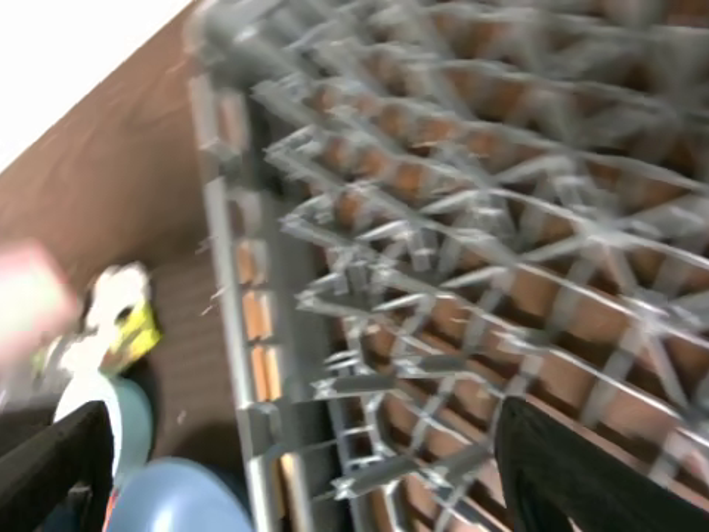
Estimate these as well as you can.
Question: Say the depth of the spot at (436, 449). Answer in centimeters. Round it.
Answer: 32

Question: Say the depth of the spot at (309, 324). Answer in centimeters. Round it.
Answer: 36

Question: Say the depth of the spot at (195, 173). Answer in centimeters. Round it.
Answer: 50

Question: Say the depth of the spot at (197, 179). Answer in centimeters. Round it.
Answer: 49

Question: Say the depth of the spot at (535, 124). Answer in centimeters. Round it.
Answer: 31

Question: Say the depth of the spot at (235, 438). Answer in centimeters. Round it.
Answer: 41

